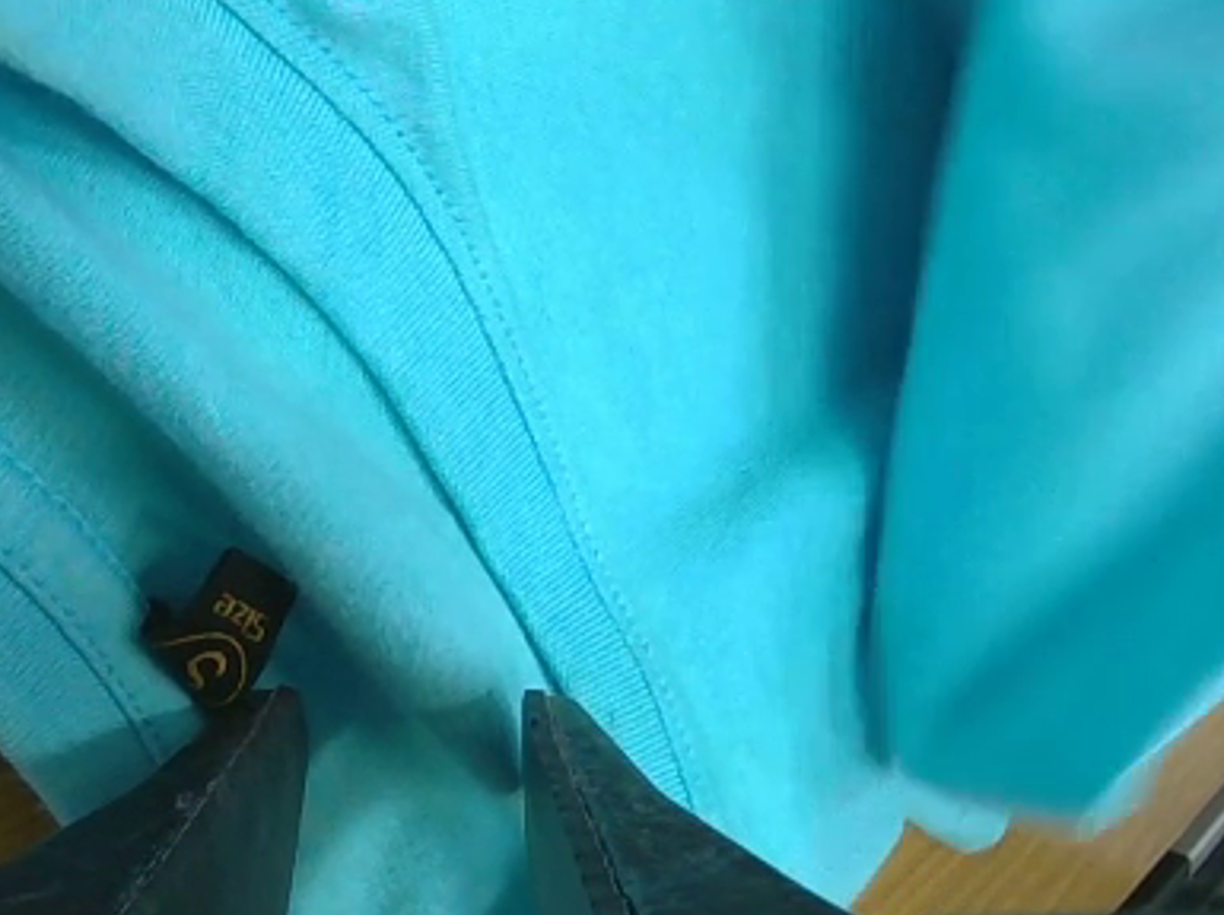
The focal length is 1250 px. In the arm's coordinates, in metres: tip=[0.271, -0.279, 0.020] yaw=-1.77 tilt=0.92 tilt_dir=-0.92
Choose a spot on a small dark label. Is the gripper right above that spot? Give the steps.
Small dark label: pixel (214, 643)
Going straight down, the gripper lands at: (405, 715)
Gap right in the picture ≈ -0.024 m
Gap up in the picture ≈ 0.013 m
Picture right, in the arm's axes = (cos(yaw), sin(yaw)) = (cos(-1.77), sin(-1.77)) = (-0.198, -0.980)
Picture up, in the arm's axes = (-sin(yaw), cos(yaw)) = (0.980, -0.198)
Move = gap right × picture right + gap up × picture up = -0.024 × (-0.198, -0.980) + 0.013 × (0.980, -0.198) = (0.017, 0.021) m
Goal = tip + move = (0.271, -0.279) + (0.017, 0.021) = (0.288, -0.258) m
Distance to move = √(0.017² + 0.021²) = 0.027 m
Lined up (within 0.02 m)? 0.027 ≥ 0.02, so no
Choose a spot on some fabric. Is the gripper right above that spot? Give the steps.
Fabric: pixel (802, 284)
Going straight down, the gripper lands at: (405, 715)
Gap right in the picture ≈ 0.082 m
Gap up in the picture ≈ 0.049 m
Picture right, in the arm's axes = (cos(yaw), sin(yaw)) = (cos(-1.77), sin(-1.77)) = (-0.198, -0.980)
Picture up, in the arm's axes = (-sin(yaw), cos(yaw)) = (0.980, -0.198)
Move = gap right × picture right + gap up × picture up = 0.082 × (-0.198, -0.980) + 0.049 × (0.980, -0.198) = (0.032, -0.090) m
Goal = tip + move = (0.271, -0.279) + (0.032, -0.090) = (0.303, -0.369) m
Distance to move = √(0.032² + (-0.090)²) = 0.096 m
Lined up (within 0.02 m)? 0.096 ≥ 0.02, so no
